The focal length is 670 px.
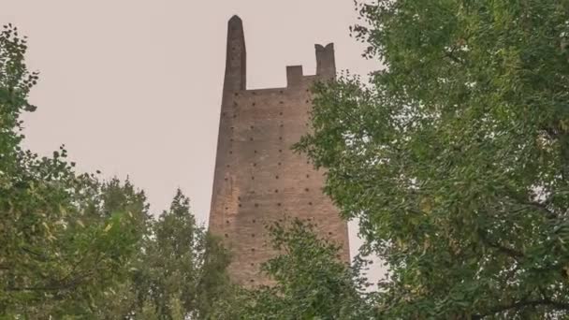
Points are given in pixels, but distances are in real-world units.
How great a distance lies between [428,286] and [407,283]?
154 millimetres

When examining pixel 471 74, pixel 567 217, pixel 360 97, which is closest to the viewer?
pixel 567 217

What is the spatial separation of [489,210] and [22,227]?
3.53 m

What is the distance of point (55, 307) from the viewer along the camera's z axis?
17.4 ft

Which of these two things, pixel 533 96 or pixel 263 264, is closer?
pixel 533 96

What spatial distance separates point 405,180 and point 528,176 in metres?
0.99

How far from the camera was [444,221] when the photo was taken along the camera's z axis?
193 inches

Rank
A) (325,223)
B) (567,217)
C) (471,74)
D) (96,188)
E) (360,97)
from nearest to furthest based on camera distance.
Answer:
(567,217)
(471,74)
(360,97)
(96,188)
(325,223)

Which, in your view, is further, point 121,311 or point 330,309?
point 121,311

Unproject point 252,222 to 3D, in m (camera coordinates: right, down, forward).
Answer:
(-1.05, 2.03, 21.89)

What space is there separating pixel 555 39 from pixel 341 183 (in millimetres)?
2409

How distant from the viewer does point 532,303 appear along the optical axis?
519cm

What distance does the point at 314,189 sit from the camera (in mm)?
22844

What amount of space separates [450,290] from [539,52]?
2.06 meters

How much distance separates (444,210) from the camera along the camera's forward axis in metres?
4.89

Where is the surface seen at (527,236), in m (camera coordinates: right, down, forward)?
(1.89, 0.59, 5.21)

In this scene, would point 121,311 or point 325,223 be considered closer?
point 121,311

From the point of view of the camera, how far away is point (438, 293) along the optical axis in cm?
512

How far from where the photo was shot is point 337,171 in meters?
6.52

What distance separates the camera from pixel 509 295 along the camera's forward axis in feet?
16.6

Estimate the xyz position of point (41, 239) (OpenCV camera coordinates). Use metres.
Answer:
(-1.90, 0.62, 5.25)

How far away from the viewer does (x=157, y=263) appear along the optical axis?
11.5 metres

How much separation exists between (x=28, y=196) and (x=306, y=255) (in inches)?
95.4
